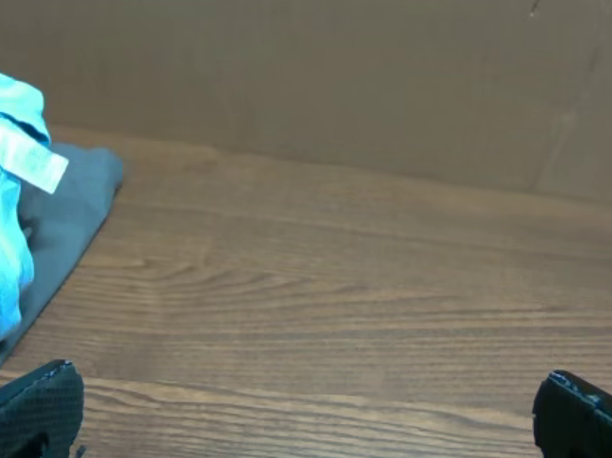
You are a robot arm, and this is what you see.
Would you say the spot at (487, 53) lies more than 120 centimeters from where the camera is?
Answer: No.
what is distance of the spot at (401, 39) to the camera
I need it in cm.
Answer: The distance from the camera to the spot at (401, 39) is 53.5 centimeters.
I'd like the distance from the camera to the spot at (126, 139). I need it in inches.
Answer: Seen from the camera, the spot at (126, 139) lies at a depth of 22.8 inches.
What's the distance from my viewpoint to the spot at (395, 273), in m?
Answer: The depth of the spot at (395, 273) is 0.436 meters.
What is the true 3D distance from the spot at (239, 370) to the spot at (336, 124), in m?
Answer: From the spot at (239, 370) to the spot at (336, 124) it is 0.365 meters.
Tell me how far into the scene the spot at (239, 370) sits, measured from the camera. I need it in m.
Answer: The camera is separated from the spot at (239, 370) by 0.312 meters.
